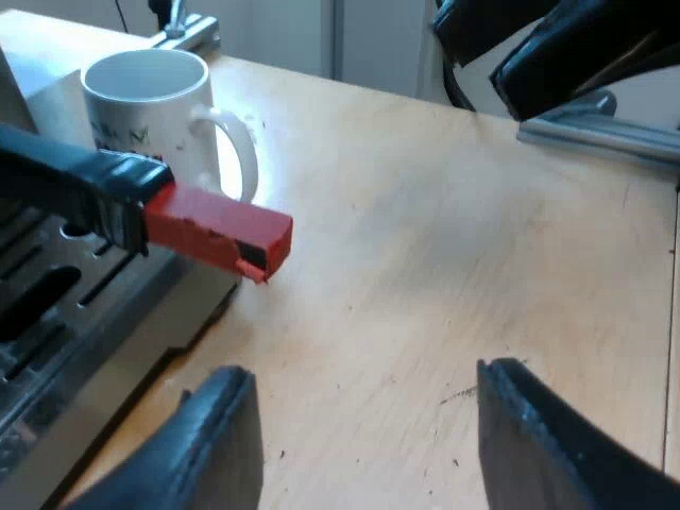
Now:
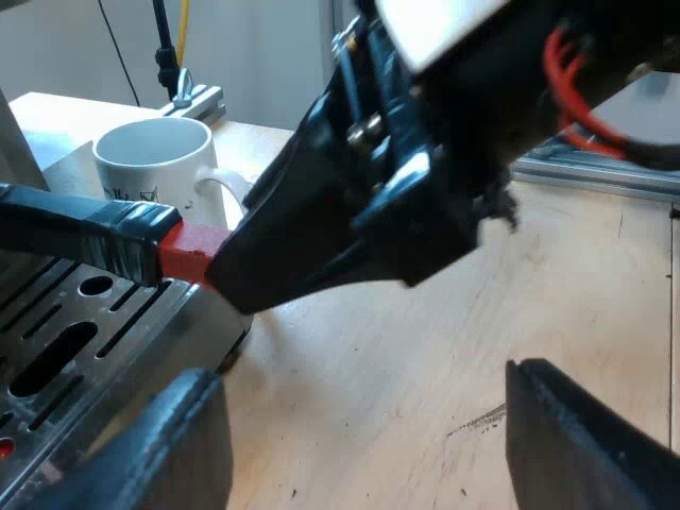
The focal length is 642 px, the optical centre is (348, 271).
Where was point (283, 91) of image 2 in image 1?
[279, 27]
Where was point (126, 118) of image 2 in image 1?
[117, 46]
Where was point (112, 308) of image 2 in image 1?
[96, 253]
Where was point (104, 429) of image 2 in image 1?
[87, 382]
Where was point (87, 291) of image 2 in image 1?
[70, 232]
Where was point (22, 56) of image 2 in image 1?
out of view
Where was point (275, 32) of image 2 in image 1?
out of view
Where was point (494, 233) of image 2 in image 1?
[497, 195]
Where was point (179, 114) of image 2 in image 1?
[171, 44]
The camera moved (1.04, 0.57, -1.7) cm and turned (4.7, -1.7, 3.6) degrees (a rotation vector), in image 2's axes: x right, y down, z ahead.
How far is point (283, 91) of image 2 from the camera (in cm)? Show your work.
Same point in image 1: (279, 27)
Lens distortion: small
Without the rotation = (279, 27) rotated by (-4.7, 1.7, -3.6) degrees = (287, 90)
Disparity in x = 287 - 283 = 4 px, too small to triangulate
Depth by eye ≈ 130.6 cm
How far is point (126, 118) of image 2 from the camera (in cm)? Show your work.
Same point in image 1: (117, 46)
Lens distortion: small
Without the rotation = (117, 46) rotated by (-4.7, 1.7, -3.6) degrees = (132, 119)
Disparity in x = 132 - 126 = 6 px, too small to triangulate
Depth by eye ≈ 70.7 cm
